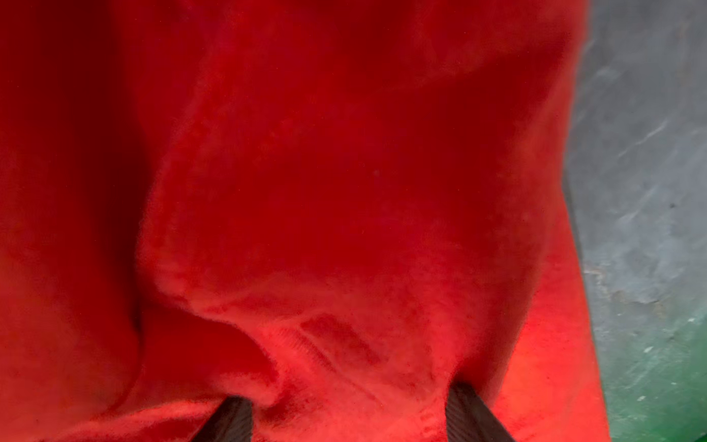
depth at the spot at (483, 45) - 58 mm.
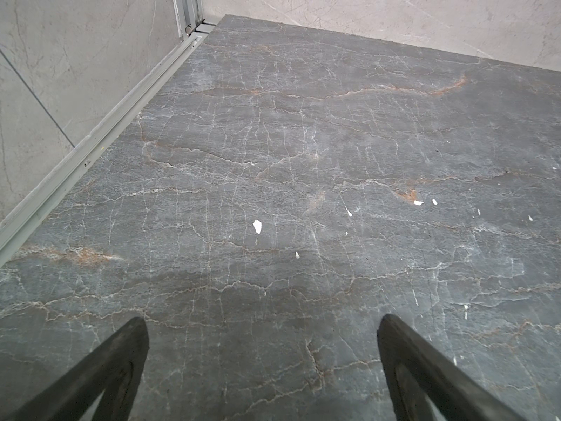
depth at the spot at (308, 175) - 200 mm.
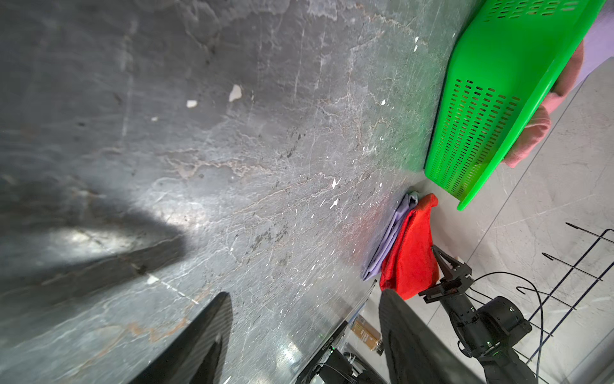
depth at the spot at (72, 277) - 67 mm.
